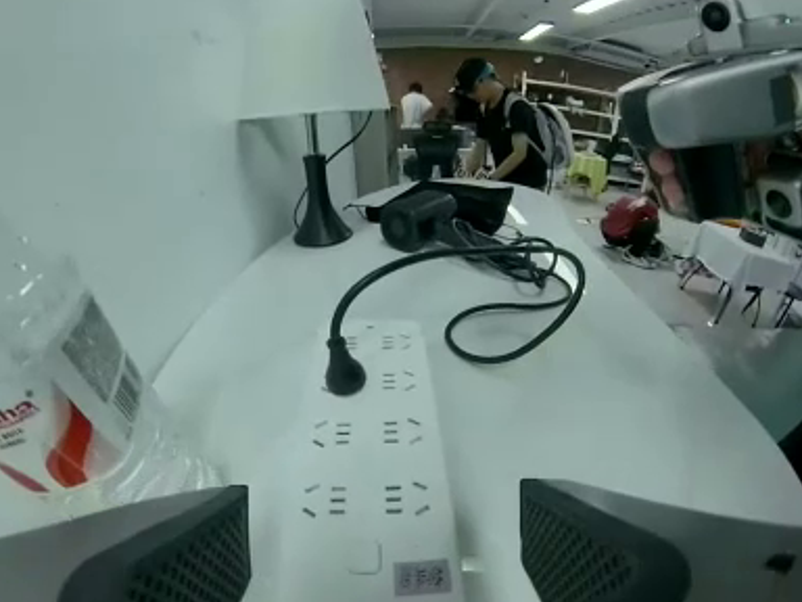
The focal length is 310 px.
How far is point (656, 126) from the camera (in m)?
0.079
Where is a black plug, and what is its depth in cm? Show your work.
Position in the image: (345, 375)
Edges: (345, 341), (345, 394)
Apparent size = 394 - 341 = 53 px
Physical size ≈ 3.6 cm
Distance = focal length * physical size / apparent size = 310 * 3.6 / 53 = 21.1 cm
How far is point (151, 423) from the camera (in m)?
0.115
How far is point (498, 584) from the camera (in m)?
0.139
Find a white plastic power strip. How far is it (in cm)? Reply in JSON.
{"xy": [370, 561], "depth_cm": 13.3}
